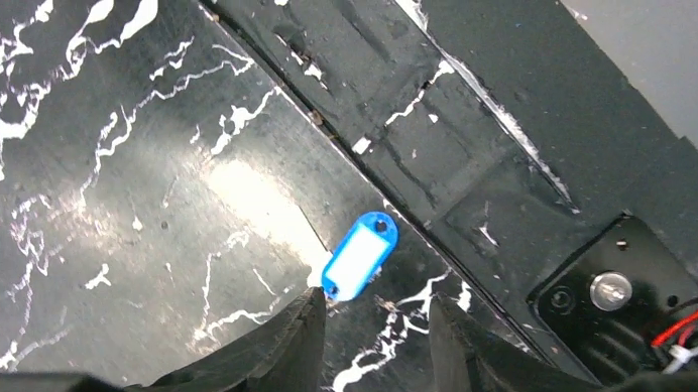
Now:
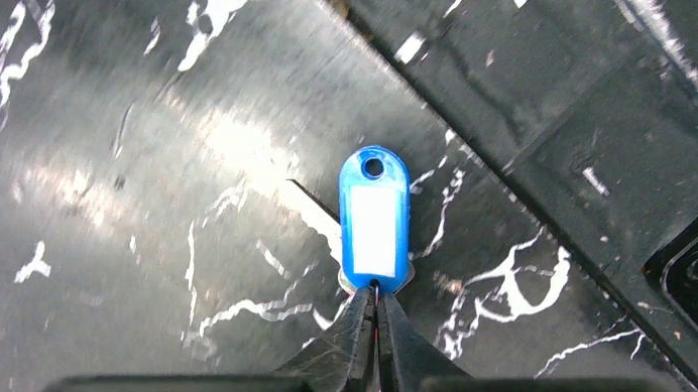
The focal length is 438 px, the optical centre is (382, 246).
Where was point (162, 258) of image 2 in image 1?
[188, 277]
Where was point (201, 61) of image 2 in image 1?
[225, 149]
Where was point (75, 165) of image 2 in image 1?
[136, 212]
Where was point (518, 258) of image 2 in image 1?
[434, 287]
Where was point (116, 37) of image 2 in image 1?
[173, 133]
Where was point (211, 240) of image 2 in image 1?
[222, 266]
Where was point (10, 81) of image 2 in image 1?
[102, 157]
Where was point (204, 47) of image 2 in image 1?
[228, 141]
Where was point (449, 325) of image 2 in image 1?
[385, 334]
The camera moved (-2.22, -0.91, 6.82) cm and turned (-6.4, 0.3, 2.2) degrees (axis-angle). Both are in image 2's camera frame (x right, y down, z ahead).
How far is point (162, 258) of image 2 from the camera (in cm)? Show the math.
In image 1: (188, 277)
Lens distortion: small
Corrected for the turn = (188, 277) rotated by (6.4, -0.3, -2.2) degrees = (186, 236)
Shift in x = 186 − 162 = 24 px
Pixels from centre = 186 − 382 = -196 px
Depth = (focal length × move right − pixels from centre × move ahead) ÷ shift = (438 × (-2.22) − (-196) × 6.82) ÷ 24 = (-972.36 − (-1336.72)) ÷ 24 = 364.36 ÷ 24 = 15.2 cm
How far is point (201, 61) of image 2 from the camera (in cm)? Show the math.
In image 1: (225, 149)
Lens distortion: small
Corrected for the turn = (225, 149) rotated by (6.4, -0.3, -2.2) degrees = (213, 102)
Shift in y = 102 − 61 = 41 px
Pixels from centre = 102 − 246 = -144 px
Depth = (focal length × move down − pixels from centre × move ahead) ÷ shift = (438 × (-0.91) − (-144) × 6.82) ÷ 41 = (-398.58 − (-982.08)) ÷ 41 = 583.5 ÷ 41 = 14.2 cm
